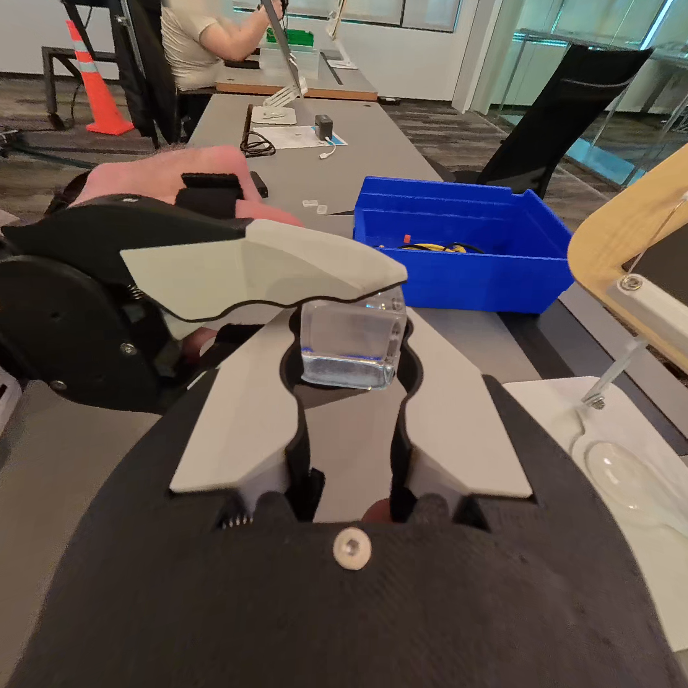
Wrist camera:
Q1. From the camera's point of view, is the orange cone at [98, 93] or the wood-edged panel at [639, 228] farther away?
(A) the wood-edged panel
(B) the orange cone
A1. B

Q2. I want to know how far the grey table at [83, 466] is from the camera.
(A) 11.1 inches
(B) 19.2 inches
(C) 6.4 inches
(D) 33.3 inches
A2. A

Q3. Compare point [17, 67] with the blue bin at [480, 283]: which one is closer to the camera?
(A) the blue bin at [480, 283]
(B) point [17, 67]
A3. A

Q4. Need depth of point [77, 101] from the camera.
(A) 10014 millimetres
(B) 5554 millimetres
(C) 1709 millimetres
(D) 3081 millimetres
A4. D

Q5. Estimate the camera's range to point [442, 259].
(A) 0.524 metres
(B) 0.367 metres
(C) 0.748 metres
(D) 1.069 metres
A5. B

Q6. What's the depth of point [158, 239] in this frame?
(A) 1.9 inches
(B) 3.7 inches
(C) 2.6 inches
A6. B

